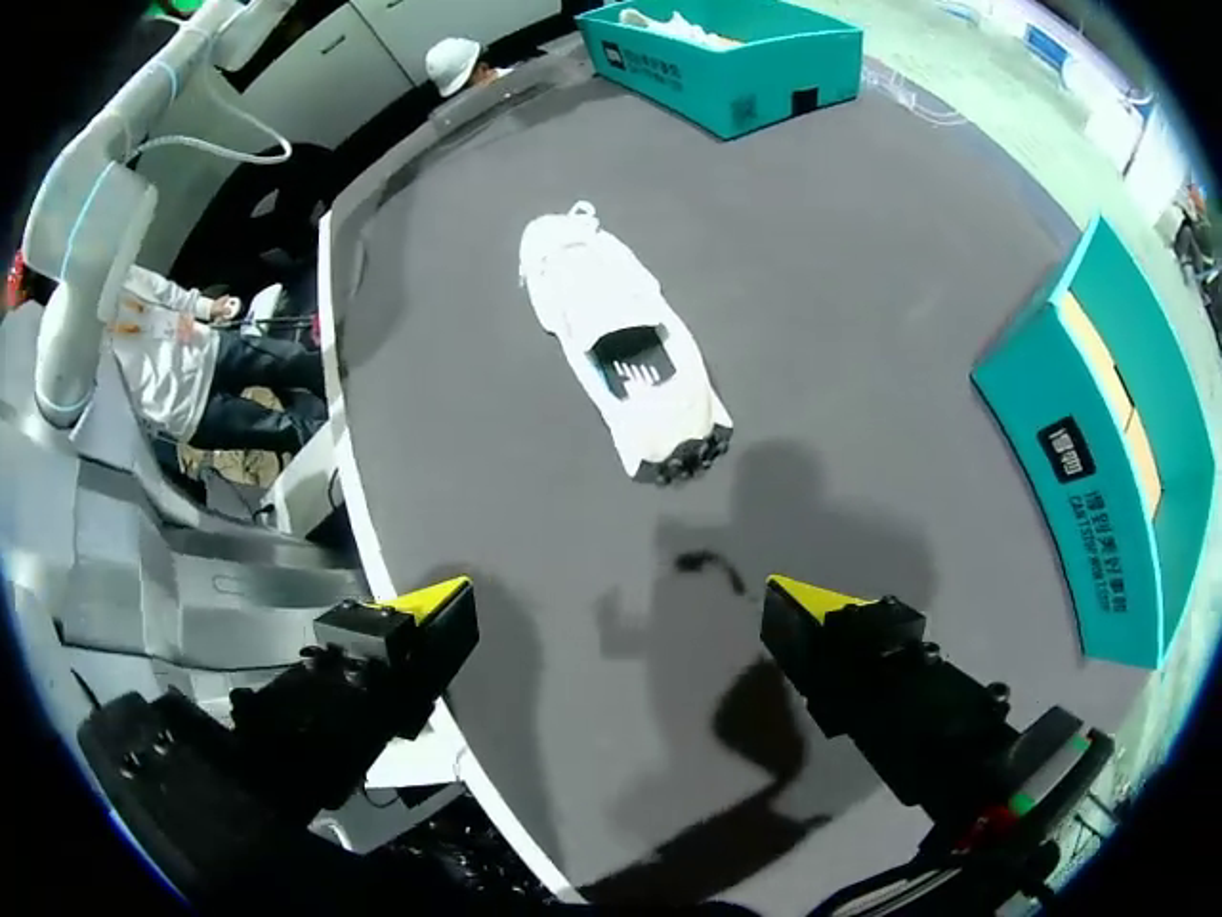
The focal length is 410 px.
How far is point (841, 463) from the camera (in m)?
0.29
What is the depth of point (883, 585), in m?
0.26
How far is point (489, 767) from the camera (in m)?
0.29
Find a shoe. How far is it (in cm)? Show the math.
Position in the image: (634, 358)
Edge pixels: (574, 371), (675, 313)
Size in the image = √((675 - 574)² + (371 - 313)²) = 116 px
Real size ≈ 8.1 cm
Depth = focal length · real size / size in the image = 410 · 8.1 / 116 = 28.6 cm
